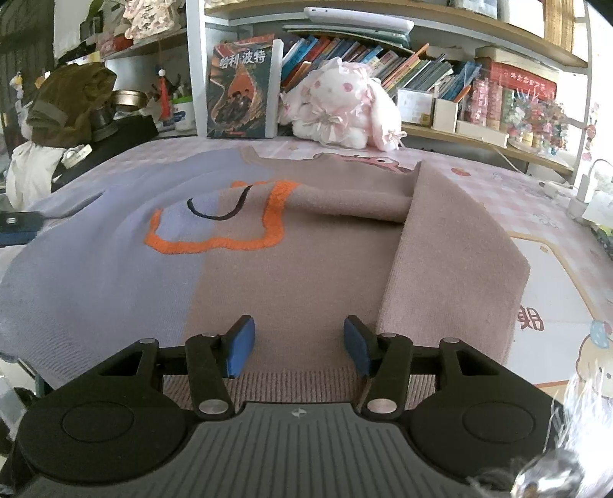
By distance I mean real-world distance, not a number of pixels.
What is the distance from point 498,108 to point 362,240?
1.815ft

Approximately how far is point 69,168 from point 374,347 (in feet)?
2.31

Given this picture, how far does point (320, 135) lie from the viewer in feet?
1.63

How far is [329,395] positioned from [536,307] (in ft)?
0.62

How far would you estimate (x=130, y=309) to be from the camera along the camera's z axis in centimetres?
17.3

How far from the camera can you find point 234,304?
18.0 centimetres

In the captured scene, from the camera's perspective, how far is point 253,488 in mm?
35

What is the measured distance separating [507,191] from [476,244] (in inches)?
11.13

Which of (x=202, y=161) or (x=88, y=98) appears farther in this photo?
(x=88, y=98)

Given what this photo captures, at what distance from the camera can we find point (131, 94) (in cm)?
64.0

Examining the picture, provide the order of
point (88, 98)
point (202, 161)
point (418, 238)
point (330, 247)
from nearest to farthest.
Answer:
point (418, 238) < point (330, 247) < point (202, 161) < point (88, 98)

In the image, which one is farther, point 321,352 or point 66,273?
point 66,273

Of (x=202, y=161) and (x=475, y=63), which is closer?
(x=202, y=161)

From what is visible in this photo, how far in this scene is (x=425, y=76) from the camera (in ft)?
1.64

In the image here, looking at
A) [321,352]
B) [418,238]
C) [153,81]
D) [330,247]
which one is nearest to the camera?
[321,352]

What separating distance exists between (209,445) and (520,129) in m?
0.73

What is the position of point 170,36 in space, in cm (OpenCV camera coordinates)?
(-34.1, -58.9, 54.3)

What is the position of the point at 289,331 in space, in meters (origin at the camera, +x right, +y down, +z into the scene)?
(-0.005, 0.044, 0.163)

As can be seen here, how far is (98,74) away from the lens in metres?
0.52

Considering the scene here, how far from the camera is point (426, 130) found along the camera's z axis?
20.33 inches

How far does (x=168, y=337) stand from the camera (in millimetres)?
145

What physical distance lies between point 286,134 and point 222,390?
587 millimetres

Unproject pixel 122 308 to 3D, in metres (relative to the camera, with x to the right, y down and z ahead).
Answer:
(-0.124, 0.038, 0.174)
